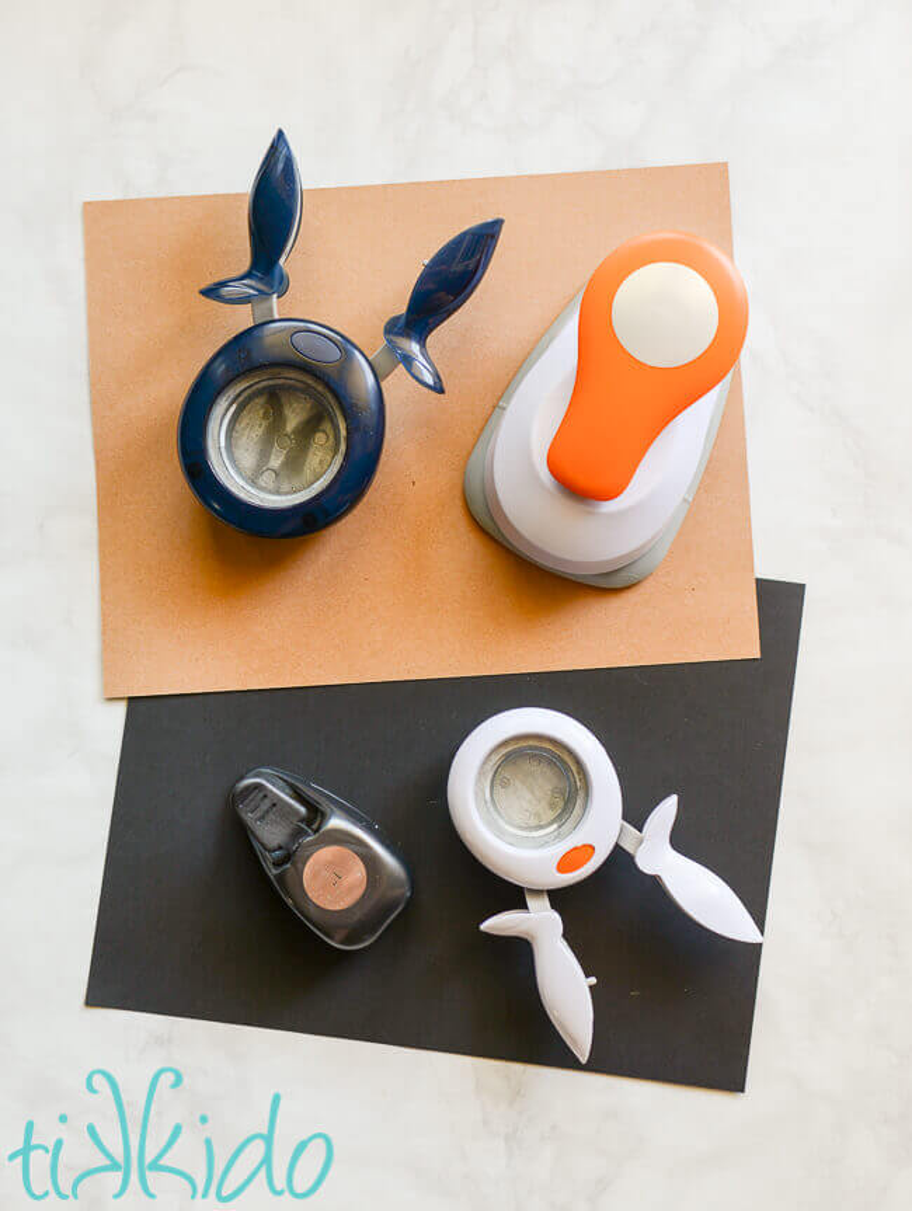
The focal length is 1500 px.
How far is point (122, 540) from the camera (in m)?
0.638
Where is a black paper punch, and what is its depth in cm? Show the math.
Pixel: (323, 856)
Edge pixels: (246, 773), (386, 926)
Size in pixels = √((386 - 246)² + (926 - 773)²) = 207 px
Actual size ≈ 8.5 cm
Distance = focal length · actual size / size in pixels = 1500 · 8.5 / 207 = 61.6 cm
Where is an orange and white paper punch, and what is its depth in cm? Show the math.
Pixel: (613, 414)
Edge pixels: (538, 563), (703, 240)
Size in pixels = √((703 - 538)² + (563 - 240)²) = 363 px
Actual size ≈ 14.5 cm
Distance = focal length · actual size / size in pixels = 1500 · 14.5 / 363 = 59.9 cm
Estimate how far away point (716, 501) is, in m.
0.646
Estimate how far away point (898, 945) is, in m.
0.648
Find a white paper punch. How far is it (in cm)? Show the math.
Pixel: (563, 842)
Edge pixels: (484, 721), (591, 1044)
Size in pixels = √((591 - 484)² + (1044 - 721)²) = 340 px
Actual size ≈ 13.9 cm
Distance = focal length · actual size / size in pixels = 1500 · 13.9 / 340 = 61.3 cm
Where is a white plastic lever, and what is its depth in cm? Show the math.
Pixel: (552, 970)
Edge pixels: (526, 891), (588, 1057)
Size in pixels = √((588 - 526)² + (1057 - 891)²) = 177 px
Actual size ≈ 7.2 cm
Distance = focal length · actual size / size in pixels = 1500 · 7.2 / 177 = 61.0 cm
